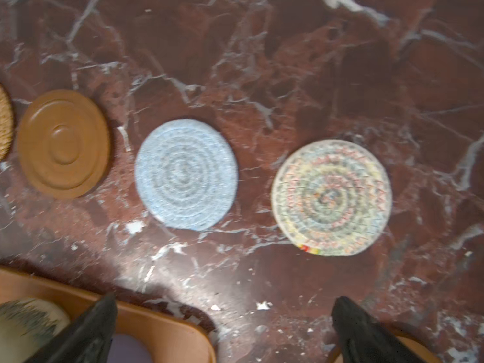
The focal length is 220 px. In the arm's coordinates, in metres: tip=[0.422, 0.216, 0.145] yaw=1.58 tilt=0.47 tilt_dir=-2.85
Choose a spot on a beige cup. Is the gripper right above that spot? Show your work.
Beige cup: pixel (1, 337)
Spot straight below the gripper: (236, 229)
Error right in the picture ≈ -0.194 m
Error up in the picture ≈ -0.075 m
Picture right, in the arm's axes = (cos(yaw), sin(yaw)) = (cos(1.58), sin(1.58)) = (-0.009, 1.000)
Picture up, in the arm's axes = (-sin(yaw), cos(yaw)) = (-1.000, -0.009)
Move = error right × picture right + error up × picture up = -0.194 × (-0.009, 1.000) + (-0.075) × (-1.000, -0.009) = (0.077, -0.193) m
New position = tip + move = (0.422, 0.216) + (0.077, -0.193) = (0.499, 0.023) m
Length of the move = √(0.077² + (-0.193)²) = 0.208 m
Lined up (within 0.02 m)? 0.208 ≥ 0.02, so no
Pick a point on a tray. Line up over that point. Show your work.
Tray: pixel (181, 349)
Spot straight below the gripper: (236, 229)
Error right in the picture ≈ -0.060 m
Error up in the picture ≈ -0.123 m
Picture right, in the arm's axes = (cos(yaw), sin(yaw)) = (cos(1.58), sin(1.58)) = (-0.009, 1.000)
Picture up, in the arm's axes = (-sin(yaw), cos(yaw)) = (-1.000, -0.009)
Move = error right × picture right + error up × picture up = -0.060 × (-0.009, 1.000) + (-0.123) × (-1.000, -0.009) = (0.124, -0.059) m
New position = tip + move = (0.422, 0.216) + (0.124, -0.059) = (0.546, 0.157) m
Length of the move = √(0.124² + (-0.059)²) = 0.137 m
Lined up to begin with (within 0.02 m)? 0.137 ≥ 0.02, so no
